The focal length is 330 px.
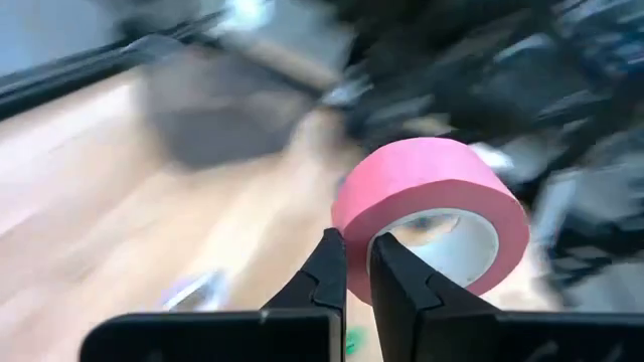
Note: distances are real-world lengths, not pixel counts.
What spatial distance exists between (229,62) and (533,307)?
626 millimetres

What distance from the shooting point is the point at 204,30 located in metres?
0.63

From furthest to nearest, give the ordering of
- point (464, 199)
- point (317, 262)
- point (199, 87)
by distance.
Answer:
point (199, 87)
point (464, 199)
point (317, 262)

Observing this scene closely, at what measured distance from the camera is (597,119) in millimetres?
527

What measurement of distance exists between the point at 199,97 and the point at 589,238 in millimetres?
773

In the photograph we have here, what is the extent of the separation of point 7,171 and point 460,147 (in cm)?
39.3

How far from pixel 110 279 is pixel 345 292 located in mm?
280

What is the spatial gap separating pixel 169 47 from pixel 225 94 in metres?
0.14

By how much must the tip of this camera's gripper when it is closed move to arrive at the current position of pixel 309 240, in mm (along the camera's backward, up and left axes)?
(-270, -46, 28)

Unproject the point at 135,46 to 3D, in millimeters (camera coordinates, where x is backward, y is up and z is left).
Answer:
(-513, 219, 301)

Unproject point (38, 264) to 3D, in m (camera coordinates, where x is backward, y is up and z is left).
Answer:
(-0.257, -0.064, 0.228)

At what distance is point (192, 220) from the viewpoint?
341 mm

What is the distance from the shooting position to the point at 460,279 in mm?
126

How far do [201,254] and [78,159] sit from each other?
171mm

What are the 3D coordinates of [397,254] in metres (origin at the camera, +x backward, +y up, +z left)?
(-0.084, -0.018, -0.019)

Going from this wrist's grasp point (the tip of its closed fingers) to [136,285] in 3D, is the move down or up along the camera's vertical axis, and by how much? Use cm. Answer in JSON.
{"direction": "down", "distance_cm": 6.6}

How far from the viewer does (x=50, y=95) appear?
0.38 metres

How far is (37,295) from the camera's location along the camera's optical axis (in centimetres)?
24.3

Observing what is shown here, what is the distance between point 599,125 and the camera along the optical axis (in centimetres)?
52.8

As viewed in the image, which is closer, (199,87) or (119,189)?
(119,189)

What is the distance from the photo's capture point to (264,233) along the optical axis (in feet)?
1.19

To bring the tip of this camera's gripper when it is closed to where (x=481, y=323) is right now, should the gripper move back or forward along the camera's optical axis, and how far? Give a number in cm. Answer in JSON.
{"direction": "back", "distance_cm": 7.0}

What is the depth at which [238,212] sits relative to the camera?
37.1cm

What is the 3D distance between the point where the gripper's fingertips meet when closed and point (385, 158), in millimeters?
31

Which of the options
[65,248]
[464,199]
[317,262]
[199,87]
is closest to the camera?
[317,262]

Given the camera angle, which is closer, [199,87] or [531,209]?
[199,87]

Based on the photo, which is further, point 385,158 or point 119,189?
point 119,189
